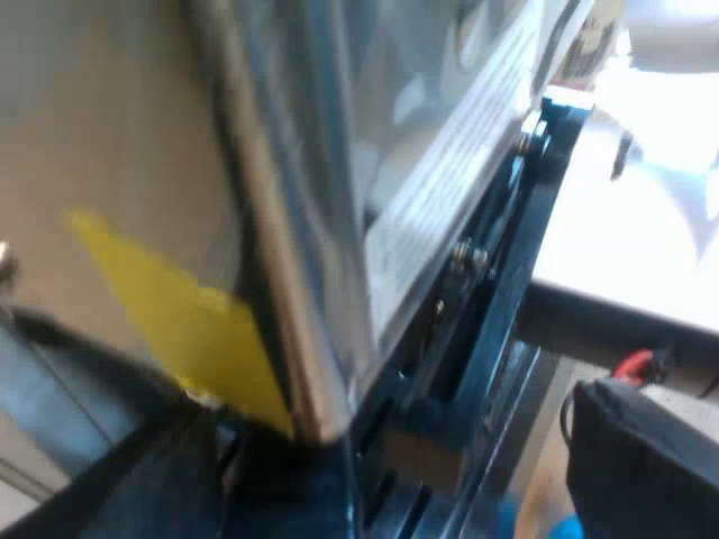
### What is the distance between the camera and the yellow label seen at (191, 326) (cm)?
9.0 cm.

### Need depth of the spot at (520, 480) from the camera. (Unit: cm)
28.4 cm.

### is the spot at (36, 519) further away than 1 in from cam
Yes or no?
Yes.

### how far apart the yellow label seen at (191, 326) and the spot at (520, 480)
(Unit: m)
0.225 m.

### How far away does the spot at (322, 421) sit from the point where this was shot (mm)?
92 mm.

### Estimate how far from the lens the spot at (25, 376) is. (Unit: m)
0.202 m.

